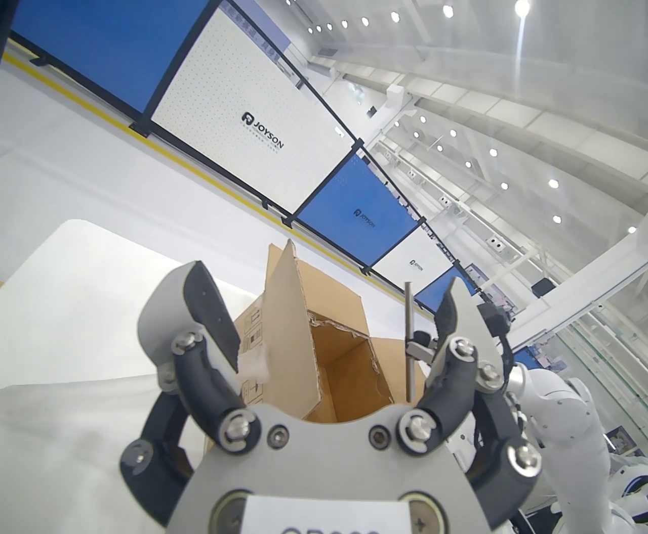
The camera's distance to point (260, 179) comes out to 2.35 meters.
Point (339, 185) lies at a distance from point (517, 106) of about 7.90 meters.
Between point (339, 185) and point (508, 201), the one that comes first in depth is point (339, 185).
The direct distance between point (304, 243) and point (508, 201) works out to 8.37 meters.
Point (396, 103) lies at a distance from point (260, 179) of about 8.33 meters.
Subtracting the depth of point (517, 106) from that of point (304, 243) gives -3.98 meters.
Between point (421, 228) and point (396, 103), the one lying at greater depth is point (396, 103).
